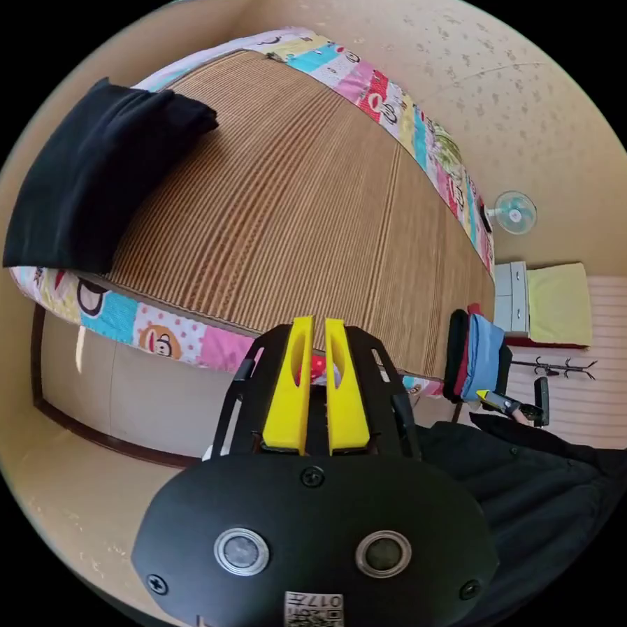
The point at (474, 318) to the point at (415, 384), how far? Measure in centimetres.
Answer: That's roughly 30.3 centimetres.
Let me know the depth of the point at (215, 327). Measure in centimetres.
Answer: Its depth is about 25.2 centimetres.
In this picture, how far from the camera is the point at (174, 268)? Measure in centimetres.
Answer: Maybe 22.4 centimetres.
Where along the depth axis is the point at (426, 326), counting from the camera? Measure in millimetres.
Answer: Looks like 499 millimetres.
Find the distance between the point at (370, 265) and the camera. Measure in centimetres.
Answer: It's 39.4 centimetres away.
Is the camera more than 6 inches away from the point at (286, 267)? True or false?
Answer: True
